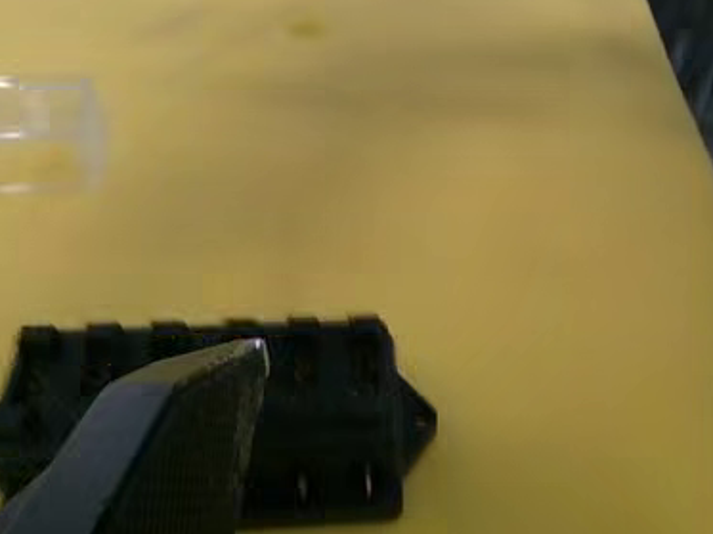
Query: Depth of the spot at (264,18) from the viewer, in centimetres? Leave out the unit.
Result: 35.8
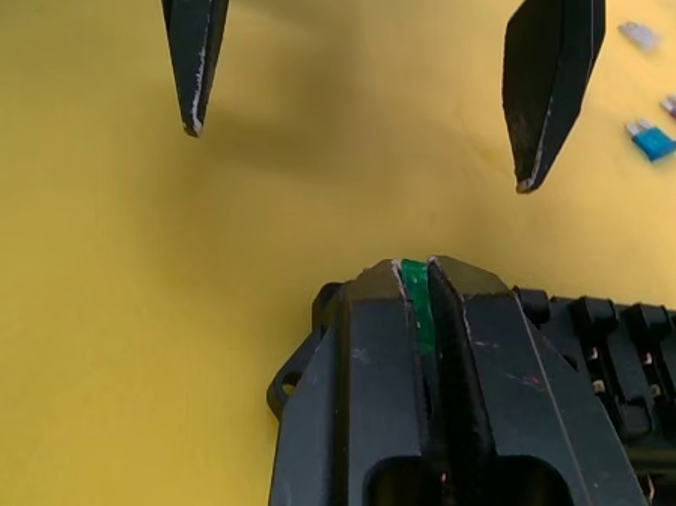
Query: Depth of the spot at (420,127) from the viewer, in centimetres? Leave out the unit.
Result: 19.2
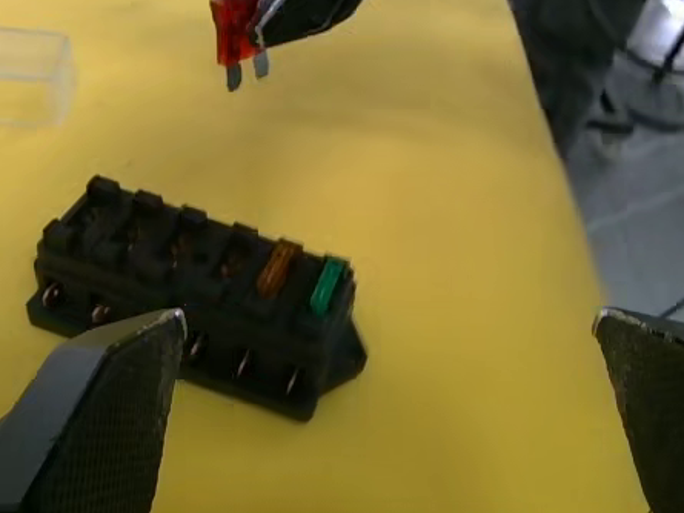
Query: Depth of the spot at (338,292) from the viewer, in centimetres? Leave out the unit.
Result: 17.5
